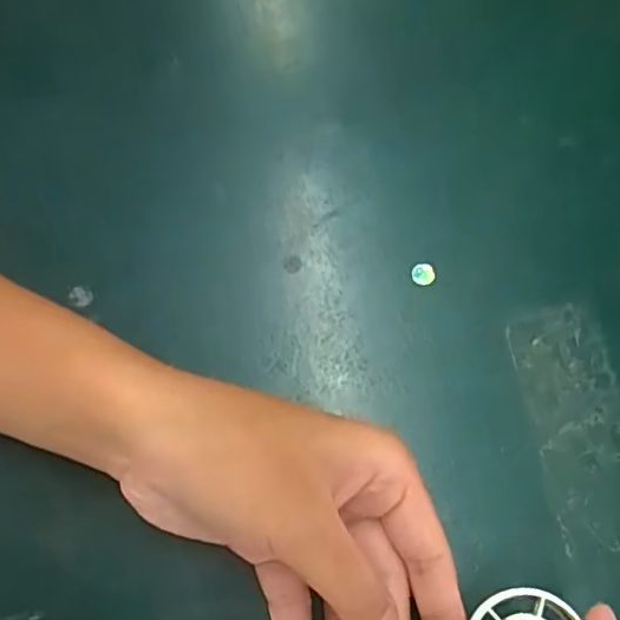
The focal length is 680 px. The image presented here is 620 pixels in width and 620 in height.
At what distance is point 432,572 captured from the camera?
0.740 feet

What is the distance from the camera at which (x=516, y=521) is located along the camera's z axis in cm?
26.8

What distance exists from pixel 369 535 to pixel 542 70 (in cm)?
24.6

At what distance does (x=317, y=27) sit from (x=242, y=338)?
0.564ft

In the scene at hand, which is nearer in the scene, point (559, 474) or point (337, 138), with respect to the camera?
point (559, 474)

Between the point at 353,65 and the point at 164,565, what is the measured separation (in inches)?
10.14

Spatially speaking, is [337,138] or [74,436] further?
[337,138]

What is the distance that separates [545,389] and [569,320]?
0.035m

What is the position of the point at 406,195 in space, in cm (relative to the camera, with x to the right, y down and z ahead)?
(4.6, -5.2, 32.5)

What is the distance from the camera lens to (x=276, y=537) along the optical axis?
0.205m

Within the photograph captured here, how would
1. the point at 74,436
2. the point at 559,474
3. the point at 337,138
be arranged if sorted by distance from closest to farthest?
the point at 74,436 → the point at 559,474 → the point at 337,138

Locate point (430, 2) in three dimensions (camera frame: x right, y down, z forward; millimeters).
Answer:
(63, -155, 366)

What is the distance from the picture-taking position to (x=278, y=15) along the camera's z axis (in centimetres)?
37.1

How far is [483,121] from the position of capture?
33.9 cm

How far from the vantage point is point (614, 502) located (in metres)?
0.269

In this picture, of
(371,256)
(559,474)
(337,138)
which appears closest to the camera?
(559,474)

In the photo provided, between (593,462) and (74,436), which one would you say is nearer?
(74,436)

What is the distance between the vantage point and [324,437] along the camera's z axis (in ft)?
0.723

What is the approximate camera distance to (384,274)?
0.311m

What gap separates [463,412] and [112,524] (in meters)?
0.155

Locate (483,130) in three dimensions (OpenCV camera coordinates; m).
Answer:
(0.085, -0.085, 0.337)

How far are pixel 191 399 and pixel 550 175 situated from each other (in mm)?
207

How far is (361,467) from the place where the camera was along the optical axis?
0.220 meters
